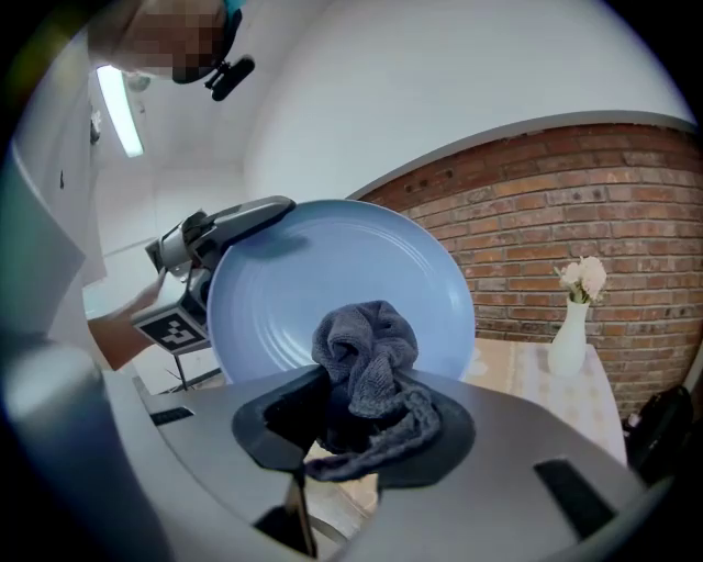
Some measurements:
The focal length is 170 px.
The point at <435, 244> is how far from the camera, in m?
0.20 m
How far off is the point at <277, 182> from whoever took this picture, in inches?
57 in
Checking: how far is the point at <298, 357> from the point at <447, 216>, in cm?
79 cm
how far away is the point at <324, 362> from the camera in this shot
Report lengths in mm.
92 mm
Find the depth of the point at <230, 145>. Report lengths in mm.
1975 mm
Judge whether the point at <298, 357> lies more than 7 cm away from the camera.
yes
